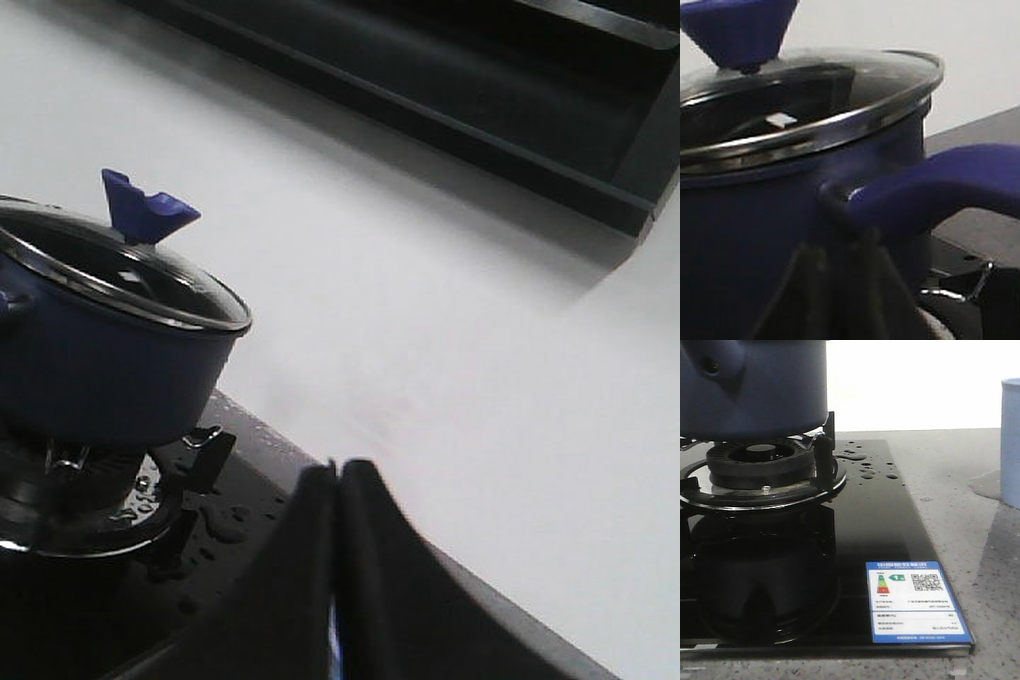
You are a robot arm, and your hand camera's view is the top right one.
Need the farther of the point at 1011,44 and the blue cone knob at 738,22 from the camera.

The point at 1011,44

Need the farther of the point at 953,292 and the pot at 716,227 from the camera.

The point at 953,292

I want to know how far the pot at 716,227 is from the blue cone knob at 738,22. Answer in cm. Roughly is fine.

9 cm

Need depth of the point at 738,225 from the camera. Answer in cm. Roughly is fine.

27 cm

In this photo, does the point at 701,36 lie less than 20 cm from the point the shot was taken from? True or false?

False

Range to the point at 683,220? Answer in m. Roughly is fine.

0.27 m

